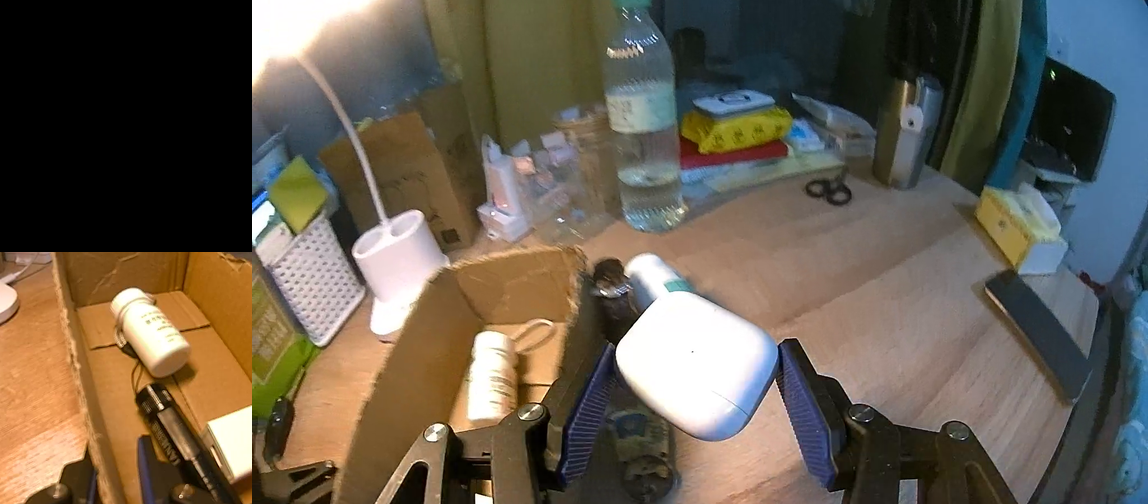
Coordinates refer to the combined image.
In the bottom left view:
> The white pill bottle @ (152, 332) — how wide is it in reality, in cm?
2.9 centimeters.
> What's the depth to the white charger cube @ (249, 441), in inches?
4.5 inches.
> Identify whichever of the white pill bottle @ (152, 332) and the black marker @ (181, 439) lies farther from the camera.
The white pill bottle.
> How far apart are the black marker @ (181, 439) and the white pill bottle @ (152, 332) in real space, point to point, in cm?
6.8 centimeters.
